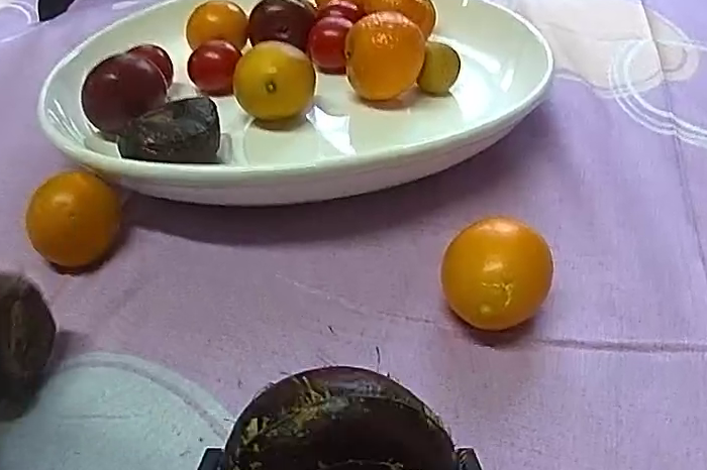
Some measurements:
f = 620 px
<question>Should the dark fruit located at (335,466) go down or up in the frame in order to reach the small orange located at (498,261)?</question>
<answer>Up.</answer>
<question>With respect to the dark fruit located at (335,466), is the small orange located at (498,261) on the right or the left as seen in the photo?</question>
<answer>Right.</answer>
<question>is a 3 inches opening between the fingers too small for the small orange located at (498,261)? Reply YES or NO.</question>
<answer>NO.</answer>
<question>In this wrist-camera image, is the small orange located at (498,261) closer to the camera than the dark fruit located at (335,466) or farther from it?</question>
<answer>Farther.</answer>
